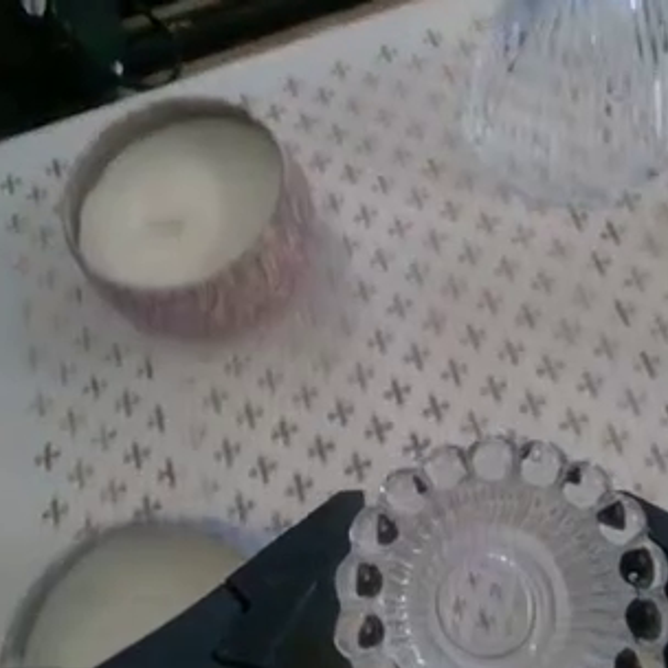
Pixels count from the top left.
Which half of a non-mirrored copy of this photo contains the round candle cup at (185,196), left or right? left
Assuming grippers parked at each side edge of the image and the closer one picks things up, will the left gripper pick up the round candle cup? yes
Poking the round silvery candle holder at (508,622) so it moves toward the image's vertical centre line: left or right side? right
